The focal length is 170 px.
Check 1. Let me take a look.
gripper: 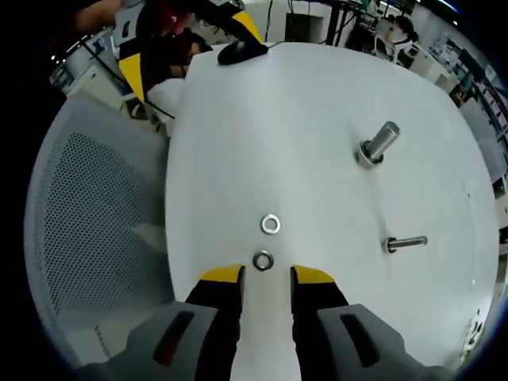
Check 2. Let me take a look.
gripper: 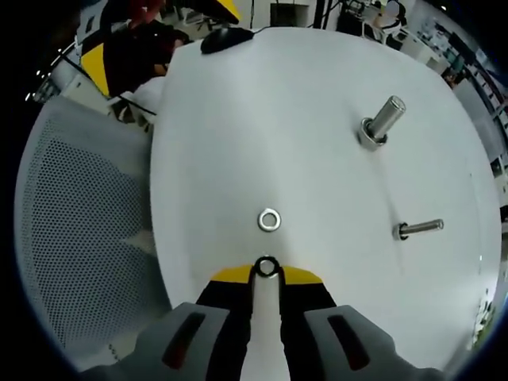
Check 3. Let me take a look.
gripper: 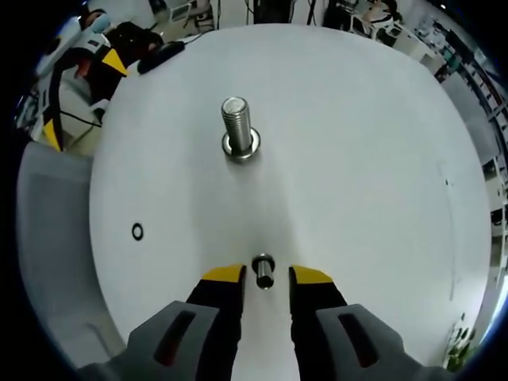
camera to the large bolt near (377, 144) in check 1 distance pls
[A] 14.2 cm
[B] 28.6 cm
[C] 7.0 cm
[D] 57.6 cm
A
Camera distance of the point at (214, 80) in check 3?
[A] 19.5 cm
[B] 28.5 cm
A
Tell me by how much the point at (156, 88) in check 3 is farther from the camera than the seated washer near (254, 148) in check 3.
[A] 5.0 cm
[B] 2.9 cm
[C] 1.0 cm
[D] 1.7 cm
A
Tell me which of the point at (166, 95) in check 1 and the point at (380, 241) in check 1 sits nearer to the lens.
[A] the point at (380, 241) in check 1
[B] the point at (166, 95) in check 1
A
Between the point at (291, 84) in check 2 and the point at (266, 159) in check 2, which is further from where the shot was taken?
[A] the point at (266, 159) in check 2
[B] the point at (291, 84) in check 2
B
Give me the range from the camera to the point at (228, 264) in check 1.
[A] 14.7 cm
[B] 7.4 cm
A
